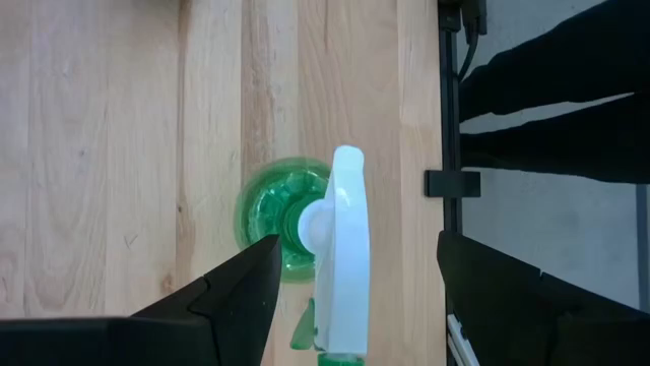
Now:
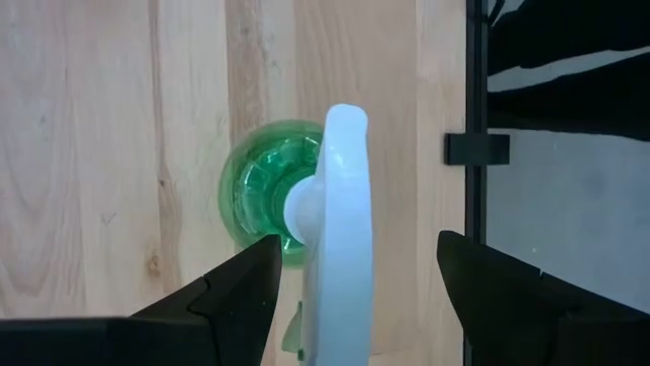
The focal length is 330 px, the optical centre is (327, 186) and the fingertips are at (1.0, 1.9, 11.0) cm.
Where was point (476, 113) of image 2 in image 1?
[451, 153]
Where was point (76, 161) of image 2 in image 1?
[106, 189]
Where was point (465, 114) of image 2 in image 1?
[441, 154]
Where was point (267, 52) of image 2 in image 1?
[274, 99]
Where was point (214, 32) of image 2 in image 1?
[231, 82]
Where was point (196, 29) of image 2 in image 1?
[216, 80]
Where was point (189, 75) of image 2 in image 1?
[208, 118]
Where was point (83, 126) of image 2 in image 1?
[115, 159]
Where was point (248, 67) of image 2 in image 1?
[258, 112]
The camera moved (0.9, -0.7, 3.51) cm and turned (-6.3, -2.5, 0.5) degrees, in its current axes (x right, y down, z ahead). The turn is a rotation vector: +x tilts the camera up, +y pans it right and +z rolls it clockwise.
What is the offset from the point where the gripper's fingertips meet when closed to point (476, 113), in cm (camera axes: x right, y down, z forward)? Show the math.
Same point in image 1: (451, 153)
Lens distortion: small
With the camera's turn undone = (451, 153) rotated by (6.3, 2.5, -0.5) degrees = (470, 114)
Shift in x = 470 - 476 = -6 px, too small to triangulate
Depth by eye ≈ 26.8 cm
Right of the camera = (x - centre x) · depth / focal length = (476 - 327) · 26.8 / 330 = 12.1 cm
Down from the camera = (y - centre y) · depth / focal length = (113 - 186) · 26.8 / 330 = -5.9 cm
From the fingertips = (right, down, depth) - fingertips = (12.1, -5.9, 26.8) - (1.0, 1.9, 11.0) = (11.1, -7.8, 15.8) cm
If I closed now, would that point be between the fingertips? no
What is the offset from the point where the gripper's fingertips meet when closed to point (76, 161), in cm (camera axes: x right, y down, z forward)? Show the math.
Same point in image 1: (106, 189)
Lens distortion: small
With the camera's turn undone = (106, 189) rotated by (6.3, 2.5, -0.5) degrees = (125, 155)
Shift in x = 125 - 76 = 49 px
Pixels from centre = 125 - 327 = -202 px
Depth = (focal length · move right - pixels from centre · move ahead) / shift = (330 · 0.9 - (-202) · 3.51) / 49 = (297 - (-709.02)) / 49 = 1006.02 / 49 = 20.5 cm
Right of the camera ≈ -15.8 cm
Down from the camera ≈ -1.6 cm
From the fingertips = (right, down, depth) - fingertips = (-15.8, -1.6, 20.5) - (1.0, 1.9, 11.0) = (-16.8, -3.5, 9.5) cm
If I closed now, would that point be between the fingertips? no
